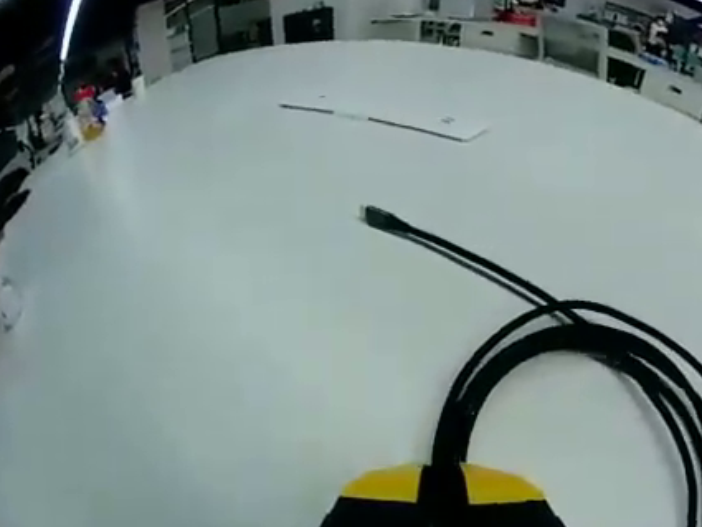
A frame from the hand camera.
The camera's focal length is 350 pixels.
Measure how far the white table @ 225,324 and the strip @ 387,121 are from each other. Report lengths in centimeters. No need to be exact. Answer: Estimated: 29 cm.
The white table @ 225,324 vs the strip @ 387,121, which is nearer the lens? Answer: The white table is in front.
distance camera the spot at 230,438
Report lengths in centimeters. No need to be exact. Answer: It's about 14 cm away.
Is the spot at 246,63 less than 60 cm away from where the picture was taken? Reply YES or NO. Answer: NO
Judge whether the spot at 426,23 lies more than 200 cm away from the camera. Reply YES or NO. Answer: YES
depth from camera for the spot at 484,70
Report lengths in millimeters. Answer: It's about 585 mm away.
